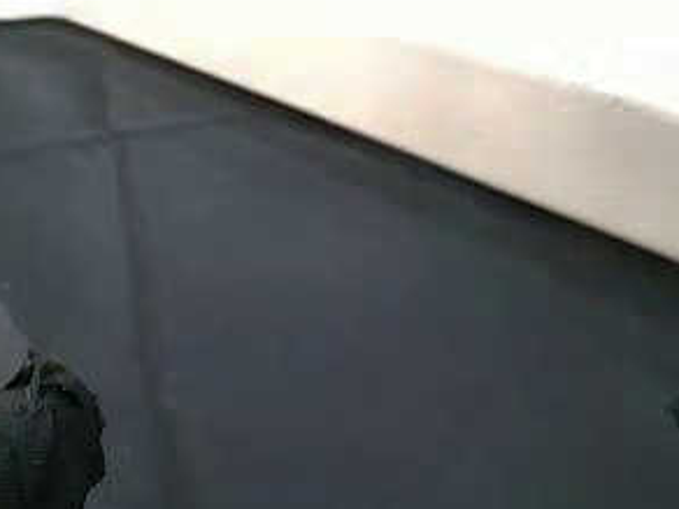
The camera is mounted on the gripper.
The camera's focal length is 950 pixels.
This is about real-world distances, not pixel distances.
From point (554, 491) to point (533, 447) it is 11 millimeters.
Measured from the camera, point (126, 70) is 334 millimeters away.
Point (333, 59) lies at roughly 276 millimeters from the camera.
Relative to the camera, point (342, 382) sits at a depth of 200 millimeters.
